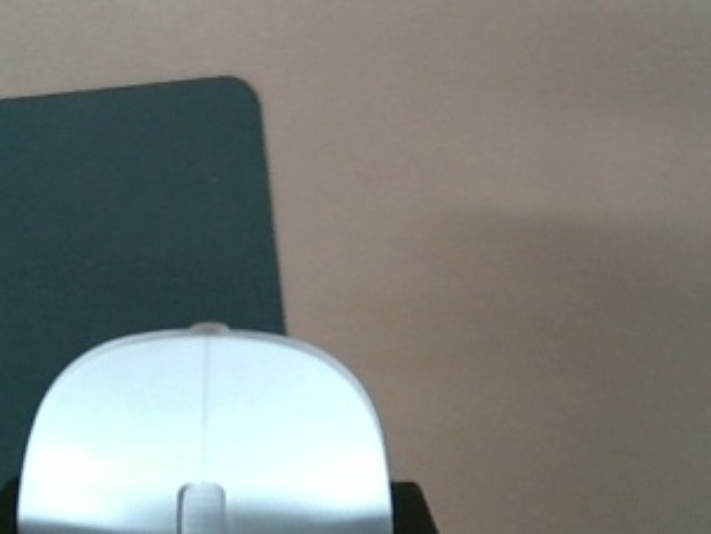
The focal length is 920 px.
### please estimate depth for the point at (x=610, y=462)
Its depth is about 30.6 centimetres.

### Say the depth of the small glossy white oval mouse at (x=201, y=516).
13.1 centimetres.

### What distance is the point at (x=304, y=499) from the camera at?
Around 13.3 centimetres.

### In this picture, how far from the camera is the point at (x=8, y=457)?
The point at (x=8, y=457) sits about 32.7 centimetres away.

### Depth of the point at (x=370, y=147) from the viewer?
It's about 28.3 centimetres away.

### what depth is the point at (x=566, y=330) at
Depth: 29.4 centimetres.

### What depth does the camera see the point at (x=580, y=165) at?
27.9 centimetres.

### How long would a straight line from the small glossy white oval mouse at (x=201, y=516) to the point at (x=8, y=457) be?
~22.5 centimetres

